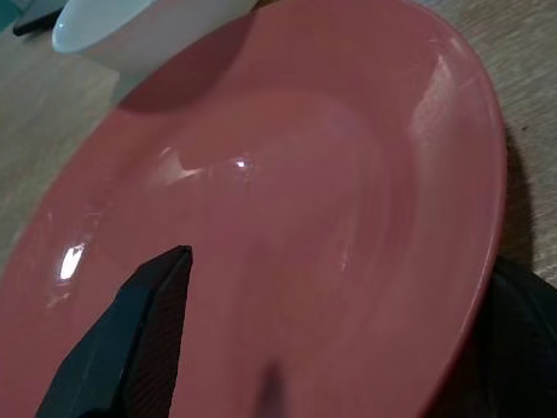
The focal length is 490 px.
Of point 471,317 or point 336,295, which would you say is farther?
point 336,295

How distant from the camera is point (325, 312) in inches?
5.33

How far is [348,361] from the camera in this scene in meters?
0.119

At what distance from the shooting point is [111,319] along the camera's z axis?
81 mm

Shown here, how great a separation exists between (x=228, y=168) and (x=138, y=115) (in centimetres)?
7.5

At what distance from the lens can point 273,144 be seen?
19.1 cm

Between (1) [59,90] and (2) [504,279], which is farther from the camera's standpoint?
(1) [59,90]

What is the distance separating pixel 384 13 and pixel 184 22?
0.103 meters

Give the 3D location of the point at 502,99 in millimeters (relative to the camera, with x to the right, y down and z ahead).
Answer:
(66, -32, 145)

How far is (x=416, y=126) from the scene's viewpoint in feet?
0.473

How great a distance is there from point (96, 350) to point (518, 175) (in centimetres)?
11.0

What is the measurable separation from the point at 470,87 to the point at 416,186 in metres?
0.029

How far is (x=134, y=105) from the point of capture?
0.816 feet

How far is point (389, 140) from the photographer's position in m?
0.154

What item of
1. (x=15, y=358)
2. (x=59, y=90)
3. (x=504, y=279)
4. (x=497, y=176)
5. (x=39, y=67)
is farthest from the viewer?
(x=39, y=67)

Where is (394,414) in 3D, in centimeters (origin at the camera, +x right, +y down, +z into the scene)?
(2.3, 4.1, 9.8)

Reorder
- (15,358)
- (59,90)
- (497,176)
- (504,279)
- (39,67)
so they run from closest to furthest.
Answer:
(504,279) < (497,176) < (15,358) < (59,90) < (39,67)

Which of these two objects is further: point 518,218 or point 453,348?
point 518,218

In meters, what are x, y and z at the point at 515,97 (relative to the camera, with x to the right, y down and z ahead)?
(0.069, -0.032, 0.144)

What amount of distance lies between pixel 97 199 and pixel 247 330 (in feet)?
0.398

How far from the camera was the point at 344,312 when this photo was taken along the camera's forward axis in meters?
0.131

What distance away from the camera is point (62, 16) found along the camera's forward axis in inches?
11.81
